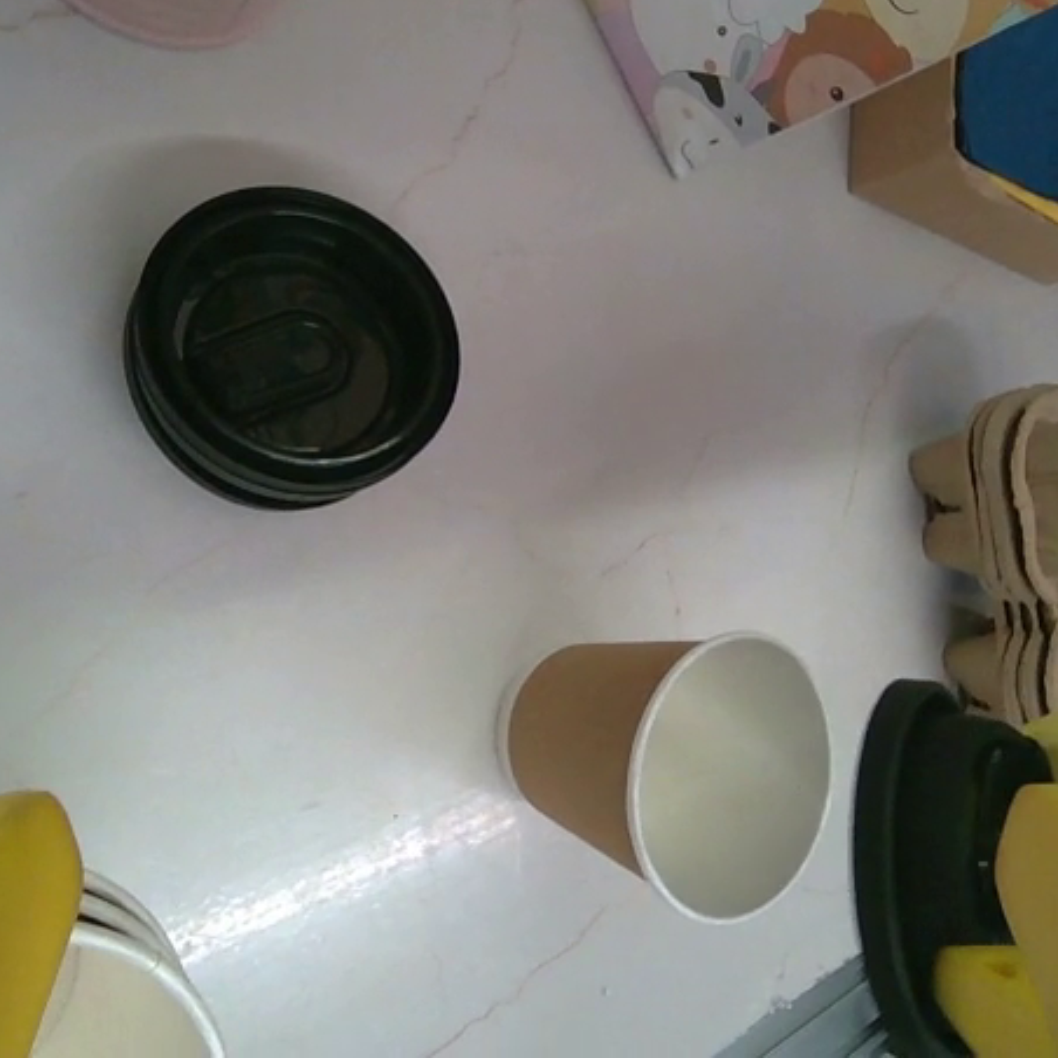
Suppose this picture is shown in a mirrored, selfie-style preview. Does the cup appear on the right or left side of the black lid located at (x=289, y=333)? left
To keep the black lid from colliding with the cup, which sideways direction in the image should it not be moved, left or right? right
